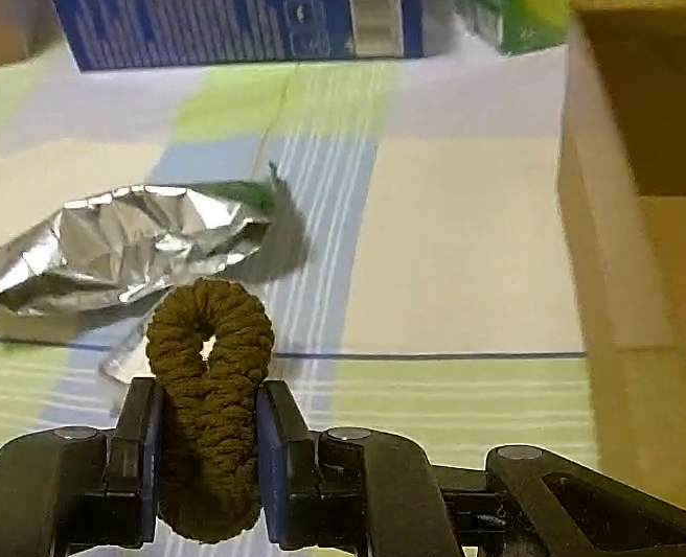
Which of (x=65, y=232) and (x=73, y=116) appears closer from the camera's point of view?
(x=65, y=232)

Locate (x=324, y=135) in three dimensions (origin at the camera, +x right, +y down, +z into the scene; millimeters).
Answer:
(-11, -94, 512)

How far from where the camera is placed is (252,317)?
5.70 inches

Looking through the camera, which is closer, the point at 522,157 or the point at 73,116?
the point at 522,157

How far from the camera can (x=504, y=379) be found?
37.4 centimetres

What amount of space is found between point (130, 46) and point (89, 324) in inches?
10.30

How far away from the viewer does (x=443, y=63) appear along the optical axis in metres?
0.559

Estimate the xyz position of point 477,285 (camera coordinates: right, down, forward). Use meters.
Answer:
(0.072, 0.004, 0.415)

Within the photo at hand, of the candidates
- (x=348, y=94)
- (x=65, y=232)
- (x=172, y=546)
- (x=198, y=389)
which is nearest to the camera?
(x=198, y=389)

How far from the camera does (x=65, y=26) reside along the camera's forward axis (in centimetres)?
56.3

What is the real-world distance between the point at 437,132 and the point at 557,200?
0.323ft

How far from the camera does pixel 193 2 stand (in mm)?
542

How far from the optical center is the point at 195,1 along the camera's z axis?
542 mm

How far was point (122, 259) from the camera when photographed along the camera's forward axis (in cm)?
41.6

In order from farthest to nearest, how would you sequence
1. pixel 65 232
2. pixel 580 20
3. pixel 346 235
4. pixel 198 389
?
pixel 346 235 > pixel 65 232 > pixel 580 20 > pixel 198 389

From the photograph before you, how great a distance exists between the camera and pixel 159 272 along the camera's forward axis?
419mm

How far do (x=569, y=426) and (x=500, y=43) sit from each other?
31.3 centimetres

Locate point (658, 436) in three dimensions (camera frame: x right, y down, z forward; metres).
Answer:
(0.102, 0.051, 0.235)

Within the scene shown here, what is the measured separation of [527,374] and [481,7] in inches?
12.16

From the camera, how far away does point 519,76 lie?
0.540 meters

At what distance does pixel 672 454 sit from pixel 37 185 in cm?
43.2

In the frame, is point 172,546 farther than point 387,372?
No

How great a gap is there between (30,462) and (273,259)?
0.358 meters
